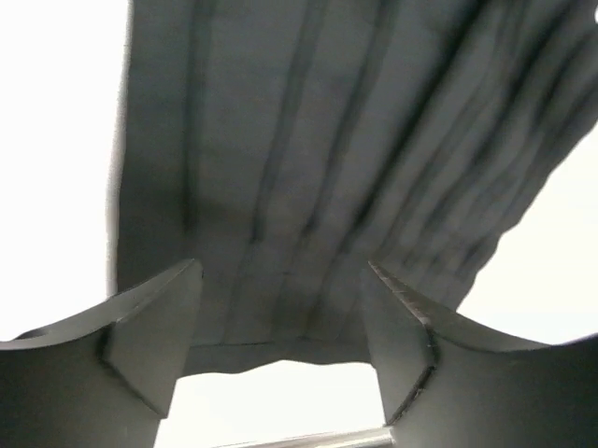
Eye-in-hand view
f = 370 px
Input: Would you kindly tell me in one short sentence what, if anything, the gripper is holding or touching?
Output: The gripper's fingers are open with nothing held between them, though I can't tell whether they touch the fabric.
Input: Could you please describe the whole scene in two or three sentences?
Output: A piece of dark grey fabric with several lengthwise pleats or folds lies on a very bright white surface. Two dark gripper fingers reach in from the lower left and lower right corners. The picture is rather blurry, and the white areas are overexposed.
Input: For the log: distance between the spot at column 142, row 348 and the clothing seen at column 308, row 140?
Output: They're about 17.1 centimetres apart.
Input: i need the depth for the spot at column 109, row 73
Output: About 17.0 centimetres from the camera.
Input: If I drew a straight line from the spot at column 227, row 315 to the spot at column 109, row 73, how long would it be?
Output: Looks like 17.4 centimetres.
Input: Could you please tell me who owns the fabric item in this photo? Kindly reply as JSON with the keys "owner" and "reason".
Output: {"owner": null, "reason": "I can't tell who owns it from the photo."}
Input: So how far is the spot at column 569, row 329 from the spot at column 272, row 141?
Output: I get 68.7 centimetres.
